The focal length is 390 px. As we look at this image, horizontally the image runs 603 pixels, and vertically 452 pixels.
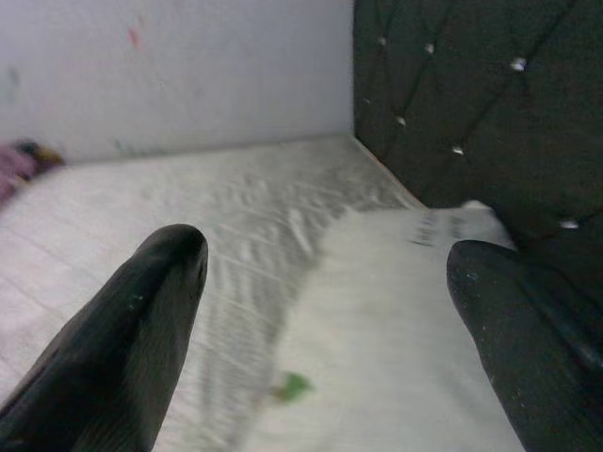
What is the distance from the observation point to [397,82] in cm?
97.7

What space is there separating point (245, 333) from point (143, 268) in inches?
22.93

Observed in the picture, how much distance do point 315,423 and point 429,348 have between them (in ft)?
0.42

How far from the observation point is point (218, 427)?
493 millimetres

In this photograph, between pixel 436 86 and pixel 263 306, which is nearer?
pixel 263 306

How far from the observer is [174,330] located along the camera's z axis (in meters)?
0.08

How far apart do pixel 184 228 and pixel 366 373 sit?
315 millimetres

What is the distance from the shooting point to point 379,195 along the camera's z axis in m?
1.01

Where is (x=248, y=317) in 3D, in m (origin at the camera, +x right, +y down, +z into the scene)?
(-0.095, 0.158, 0.658)

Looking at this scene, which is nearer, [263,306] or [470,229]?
[470,229]

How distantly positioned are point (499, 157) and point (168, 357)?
682mm

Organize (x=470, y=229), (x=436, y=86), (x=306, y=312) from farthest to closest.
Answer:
1. (x=436, y=86)
2. (x=470, y=229)
3. (x=306, y=312)

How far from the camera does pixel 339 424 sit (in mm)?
335

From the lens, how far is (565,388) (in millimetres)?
62

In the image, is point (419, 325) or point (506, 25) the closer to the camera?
point (419, 325)

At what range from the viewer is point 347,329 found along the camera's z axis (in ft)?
1.36

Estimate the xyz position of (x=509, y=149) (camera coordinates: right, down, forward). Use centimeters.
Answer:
(33.3, -12.4, 61.6)

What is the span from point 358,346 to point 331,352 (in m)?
0.03

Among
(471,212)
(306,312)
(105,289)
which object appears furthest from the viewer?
(471,212)

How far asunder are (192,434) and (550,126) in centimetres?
63.1

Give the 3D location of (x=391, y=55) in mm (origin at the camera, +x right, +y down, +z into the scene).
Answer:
(227, -442, 986)

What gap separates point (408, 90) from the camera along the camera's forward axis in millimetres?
925

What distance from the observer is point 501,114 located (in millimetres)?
622
